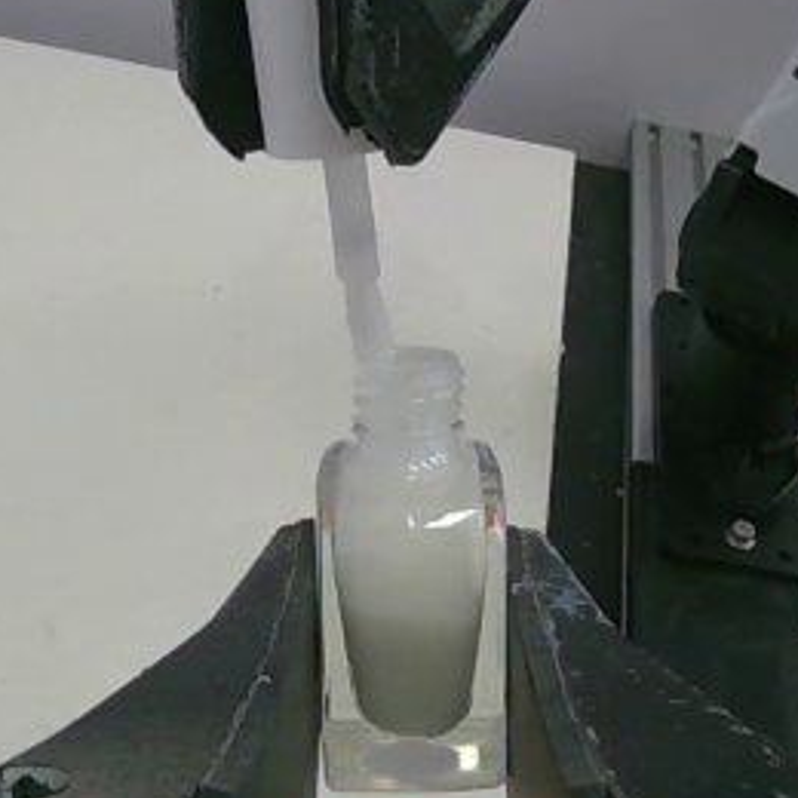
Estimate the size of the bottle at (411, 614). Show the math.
Actual span ≈ 4.8 cm
Edges: (411, 348), (411, 787)
Span in the image = 787 - 348 = 439 px
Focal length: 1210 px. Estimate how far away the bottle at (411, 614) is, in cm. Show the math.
Distance from the camera = focal length · actual span / span in the image = 1210 · 4.8 / 439 = 13.2 cm
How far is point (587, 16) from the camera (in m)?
0.788
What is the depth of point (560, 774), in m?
0.083
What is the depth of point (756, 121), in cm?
48.1
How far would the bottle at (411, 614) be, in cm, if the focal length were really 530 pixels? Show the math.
Distance from the camera = focal length · actual span / span in the image = 530 · 4.8 / 439 = 5.8 cm
